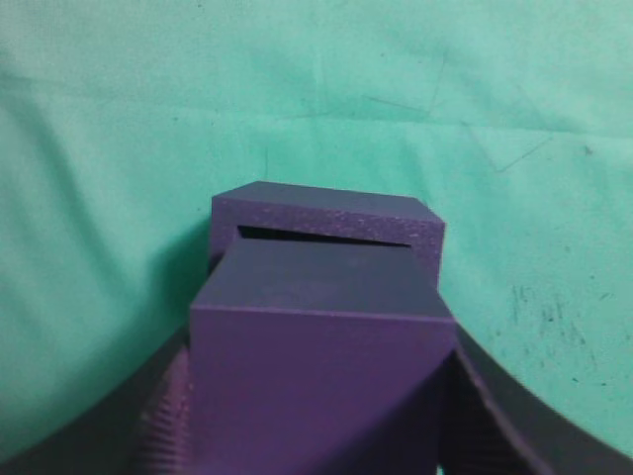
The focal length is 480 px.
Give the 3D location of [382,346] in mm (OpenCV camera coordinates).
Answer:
(13, 25, 97)

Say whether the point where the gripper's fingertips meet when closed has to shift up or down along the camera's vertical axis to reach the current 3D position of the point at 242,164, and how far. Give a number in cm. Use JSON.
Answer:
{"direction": "up", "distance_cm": 5.4}

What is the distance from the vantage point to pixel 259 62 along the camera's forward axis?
0.794ft

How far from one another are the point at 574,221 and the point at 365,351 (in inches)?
7.31

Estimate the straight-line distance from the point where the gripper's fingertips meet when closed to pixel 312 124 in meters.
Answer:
0.143

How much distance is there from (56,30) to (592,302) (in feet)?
0.994

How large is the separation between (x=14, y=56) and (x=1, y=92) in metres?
0.020

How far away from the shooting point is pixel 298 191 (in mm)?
218

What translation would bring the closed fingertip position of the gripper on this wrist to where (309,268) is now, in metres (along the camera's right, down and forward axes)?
(-0.001, -0.013, 0.004)

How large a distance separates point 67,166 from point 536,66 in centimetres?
24.0

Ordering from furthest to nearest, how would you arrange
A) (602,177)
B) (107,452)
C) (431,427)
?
(602,177), (431,427), (107,452)

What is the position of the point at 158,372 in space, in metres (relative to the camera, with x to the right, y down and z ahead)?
(-0.029, 0.028, 0.090)

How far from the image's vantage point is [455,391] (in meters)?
0.090

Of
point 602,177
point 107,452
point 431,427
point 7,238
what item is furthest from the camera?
point 7,238

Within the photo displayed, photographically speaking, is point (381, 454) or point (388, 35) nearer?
point (381, 454)

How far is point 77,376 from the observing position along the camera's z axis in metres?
0.271

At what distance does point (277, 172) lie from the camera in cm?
24.8

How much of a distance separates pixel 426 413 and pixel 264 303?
0.040 m

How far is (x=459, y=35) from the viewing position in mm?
234

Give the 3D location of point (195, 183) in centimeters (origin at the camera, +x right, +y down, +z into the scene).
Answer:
(-6.4, -1.9, 25.2)

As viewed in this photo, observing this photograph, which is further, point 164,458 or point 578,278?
point 578,278

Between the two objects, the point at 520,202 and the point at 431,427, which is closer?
the point at 431,427

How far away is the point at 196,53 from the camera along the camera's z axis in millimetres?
244

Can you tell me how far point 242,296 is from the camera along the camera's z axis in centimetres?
10.2

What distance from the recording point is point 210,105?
0.246m

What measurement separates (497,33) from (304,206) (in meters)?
0.138

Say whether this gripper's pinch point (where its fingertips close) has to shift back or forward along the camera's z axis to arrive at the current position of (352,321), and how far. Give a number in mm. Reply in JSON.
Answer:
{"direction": "back", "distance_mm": 25}
